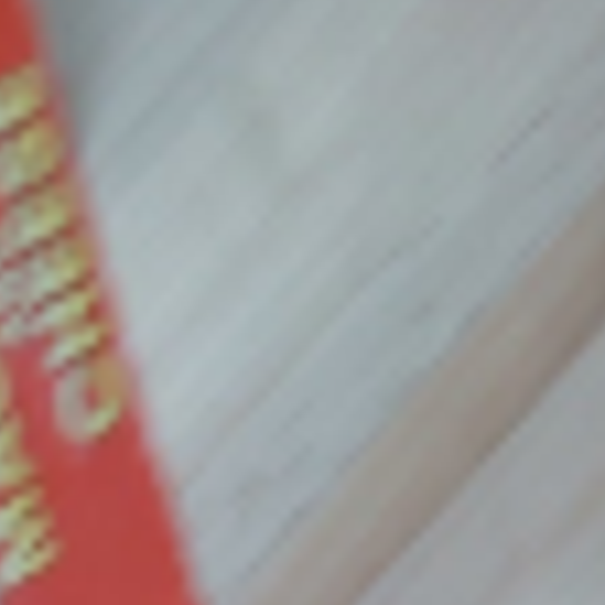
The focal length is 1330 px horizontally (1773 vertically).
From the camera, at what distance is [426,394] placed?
1.470ft

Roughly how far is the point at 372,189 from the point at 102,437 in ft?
0.635

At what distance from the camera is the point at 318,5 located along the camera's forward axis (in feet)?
1.293

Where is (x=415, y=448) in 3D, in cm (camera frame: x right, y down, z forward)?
(3.7, 3.6, 45.3)

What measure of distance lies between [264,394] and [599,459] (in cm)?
12.5

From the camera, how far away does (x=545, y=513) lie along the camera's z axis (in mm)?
478

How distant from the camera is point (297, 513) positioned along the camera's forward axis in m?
0.447

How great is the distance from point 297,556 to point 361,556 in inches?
0.91

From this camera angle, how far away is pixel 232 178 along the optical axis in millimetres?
402

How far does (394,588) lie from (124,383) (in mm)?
247

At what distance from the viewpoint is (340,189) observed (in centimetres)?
41.5

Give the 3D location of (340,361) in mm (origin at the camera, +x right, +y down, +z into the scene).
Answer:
(12, 14, 434)

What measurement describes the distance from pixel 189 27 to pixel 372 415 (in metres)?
0.120

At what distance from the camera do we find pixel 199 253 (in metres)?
0.406

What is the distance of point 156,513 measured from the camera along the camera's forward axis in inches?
9.68

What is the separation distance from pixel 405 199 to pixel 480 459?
0.261ft

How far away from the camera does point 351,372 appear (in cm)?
43.7

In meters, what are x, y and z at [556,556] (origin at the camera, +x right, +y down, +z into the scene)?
(0.088, 0.066, 0.485)
